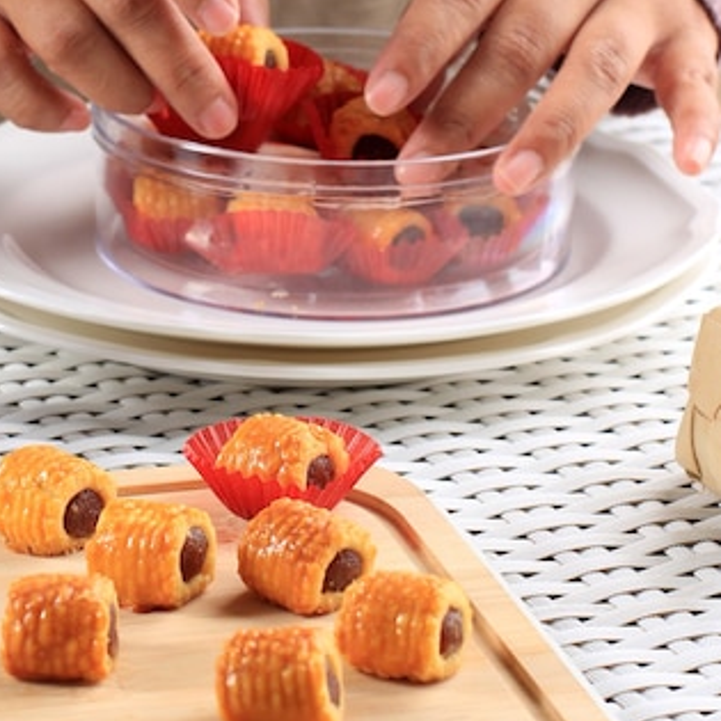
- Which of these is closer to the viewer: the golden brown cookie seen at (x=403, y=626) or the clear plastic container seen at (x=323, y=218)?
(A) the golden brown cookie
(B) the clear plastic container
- A
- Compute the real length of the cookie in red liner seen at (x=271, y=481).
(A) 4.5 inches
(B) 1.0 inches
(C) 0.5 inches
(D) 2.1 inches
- D
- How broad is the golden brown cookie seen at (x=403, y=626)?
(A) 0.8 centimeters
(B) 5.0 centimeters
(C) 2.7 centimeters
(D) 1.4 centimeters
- C
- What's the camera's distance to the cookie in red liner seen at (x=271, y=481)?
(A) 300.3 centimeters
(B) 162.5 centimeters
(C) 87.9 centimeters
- C
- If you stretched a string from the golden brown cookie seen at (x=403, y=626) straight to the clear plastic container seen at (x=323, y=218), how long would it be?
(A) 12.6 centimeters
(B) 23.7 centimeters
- B
